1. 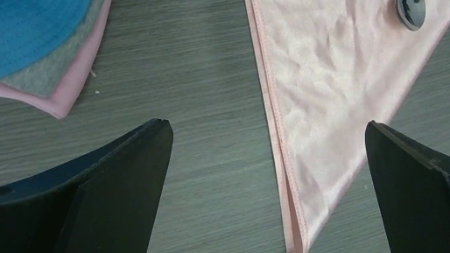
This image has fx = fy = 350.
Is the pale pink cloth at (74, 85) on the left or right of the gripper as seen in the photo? left
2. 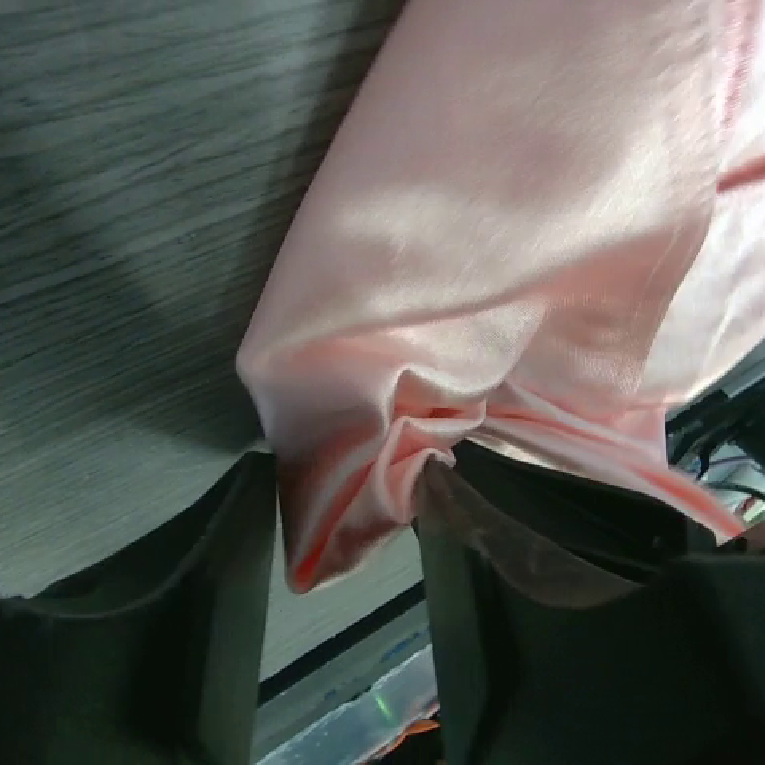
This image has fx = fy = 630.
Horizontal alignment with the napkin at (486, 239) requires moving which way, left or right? right
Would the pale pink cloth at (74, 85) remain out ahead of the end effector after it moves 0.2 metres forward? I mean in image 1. no
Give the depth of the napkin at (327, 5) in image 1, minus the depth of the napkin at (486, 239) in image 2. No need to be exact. 0.20 metres
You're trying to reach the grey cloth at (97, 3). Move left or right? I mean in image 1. left
